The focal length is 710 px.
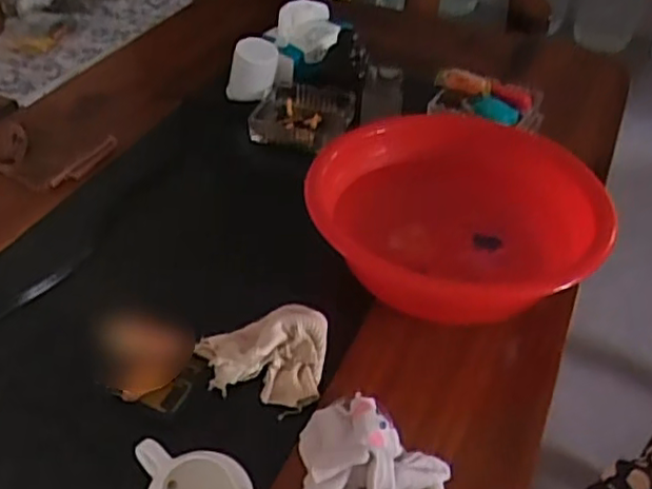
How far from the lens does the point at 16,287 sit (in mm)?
724

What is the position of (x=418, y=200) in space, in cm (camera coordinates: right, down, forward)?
(10.3, -4.9, 79.1)

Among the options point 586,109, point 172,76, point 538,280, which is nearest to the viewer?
point 538,280

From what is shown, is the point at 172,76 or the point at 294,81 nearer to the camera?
the point at 294,81

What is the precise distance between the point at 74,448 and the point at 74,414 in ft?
0.110

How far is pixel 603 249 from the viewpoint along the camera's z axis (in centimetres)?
67.0

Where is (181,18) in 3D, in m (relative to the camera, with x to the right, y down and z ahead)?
(-0.232, -0.364, 1.139)

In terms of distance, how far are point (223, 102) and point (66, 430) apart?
1.949 ft

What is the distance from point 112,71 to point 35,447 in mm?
667

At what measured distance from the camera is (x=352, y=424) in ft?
1.917

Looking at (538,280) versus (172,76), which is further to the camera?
(172,76)

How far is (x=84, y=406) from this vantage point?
0.622m

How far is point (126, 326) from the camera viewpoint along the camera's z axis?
65.9 cm

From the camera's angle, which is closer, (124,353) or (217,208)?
(124,353)

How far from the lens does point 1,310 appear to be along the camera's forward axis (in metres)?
0.707

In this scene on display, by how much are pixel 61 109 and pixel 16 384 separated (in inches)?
18.83

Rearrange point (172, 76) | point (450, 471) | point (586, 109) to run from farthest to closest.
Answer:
point (172, 76) → point (586, 109) → point (450, 471)

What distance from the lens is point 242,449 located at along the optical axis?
60.6cm

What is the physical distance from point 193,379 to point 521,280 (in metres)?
0.312

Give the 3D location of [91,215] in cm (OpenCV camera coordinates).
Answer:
(-26.6, -3.3, 80.0)

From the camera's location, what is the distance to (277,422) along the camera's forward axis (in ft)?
2.034

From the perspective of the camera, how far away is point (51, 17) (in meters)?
1.581

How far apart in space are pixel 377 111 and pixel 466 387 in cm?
47.9
